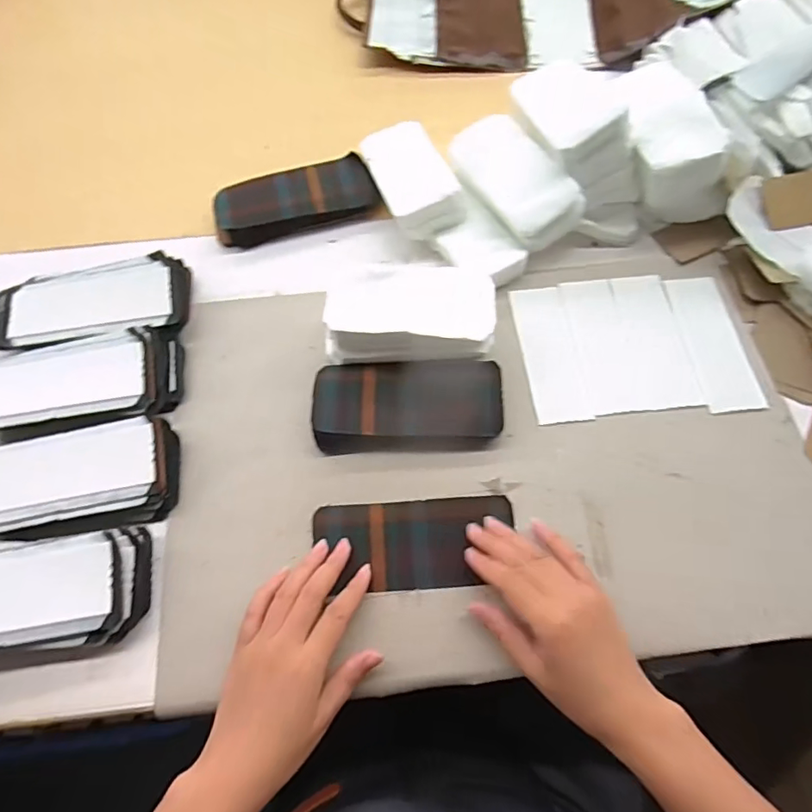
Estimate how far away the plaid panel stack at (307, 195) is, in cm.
56.9
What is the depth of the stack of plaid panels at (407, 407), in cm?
46.3
